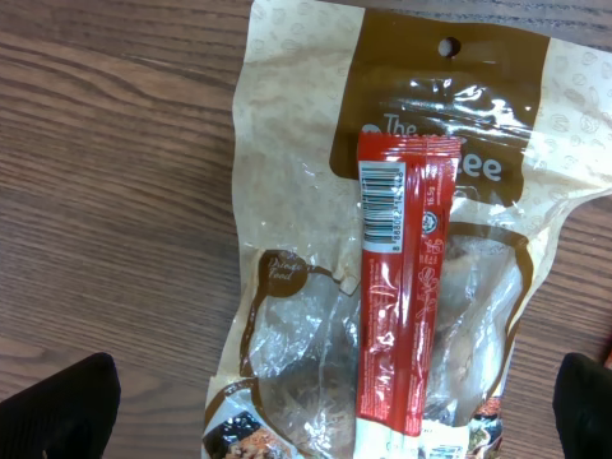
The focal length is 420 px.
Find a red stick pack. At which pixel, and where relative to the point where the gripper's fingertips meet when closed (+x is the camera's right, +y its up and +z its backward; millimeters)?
(398, 293), offset (30, 10, -57)

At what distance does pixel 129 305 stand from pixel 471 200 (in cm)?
17.5

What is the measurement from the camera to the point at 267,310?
18.5 cm

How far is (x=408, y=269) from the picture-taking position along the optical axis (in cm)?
14.8

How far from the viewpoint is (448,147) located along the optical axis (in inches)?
5.25

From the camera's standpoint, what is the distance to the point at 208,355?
0.728ft

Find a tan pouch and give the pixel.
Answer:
(304, 153)

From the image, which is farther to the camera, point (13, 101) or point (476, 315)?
point (13, 101)

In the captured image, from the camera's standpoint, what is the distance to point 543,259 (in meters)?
0.17

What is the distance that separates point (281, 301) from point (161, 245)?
6.7 cm

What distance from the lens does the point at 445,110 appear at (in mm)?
146

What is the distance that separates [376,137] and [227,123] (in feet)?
0.24

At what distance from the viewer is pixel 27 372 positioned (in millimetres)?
246

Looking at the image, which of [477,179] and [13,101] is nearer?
[477,179]

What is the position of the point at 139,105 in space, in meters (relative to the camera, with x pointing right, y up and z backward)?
(-0.072, 0.054, -0.183)

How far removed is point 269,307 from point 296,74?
3.85 inches

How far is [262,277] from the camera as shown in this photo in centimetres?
18.3

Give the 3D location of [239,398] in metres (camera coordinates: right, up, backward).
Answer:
(-0.031, -0.080, -0.197)

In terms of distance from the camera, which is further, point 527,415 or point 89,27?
point 527,415
